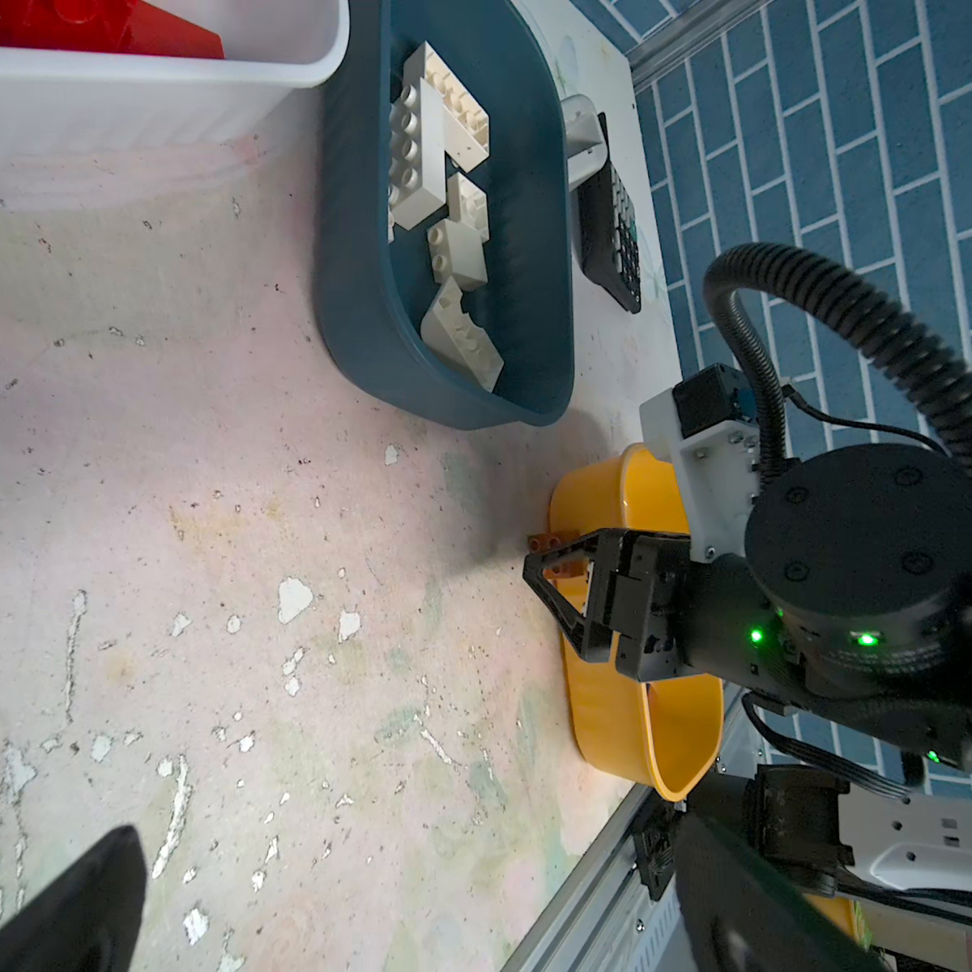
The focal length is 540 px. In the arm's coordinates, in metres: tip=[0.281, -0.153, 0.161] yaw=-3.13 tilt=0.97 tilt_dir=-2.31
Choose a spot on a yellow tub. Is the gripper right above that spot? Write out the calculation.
Yellow tub: pixel (648, 731)
Going straight down, the gripper lands at: (109, 736)
Gap right in the image ~ 0.321 m
Gap up in the image ~ -0.027 m
Image right, in the arm's axes = (cos(yaw), sin(yaw)) = (cos(-3.13), sin(-3.13)) = (-1.000, -0.012)
Image up, in the arm's axes = (-sin(yaw), cos(yaw)) = (0.012, -1.000)
Move = gap right * image right + gap up * image up = 0.321 * (-1.000, -0.012) + (-0.027) * (0.012, -1.000) = (-0.321, 0.023) m
Goal = tip + move = (0.281, -0.153) + (-0.321, 0.023) = (-0.040, -0.130) m
Distance to move = sqrt((-0.321)**2 + 0.023**2) = 0.322 m
Lined up (within 0.02 m)? 0.322 >= 0.02, so no
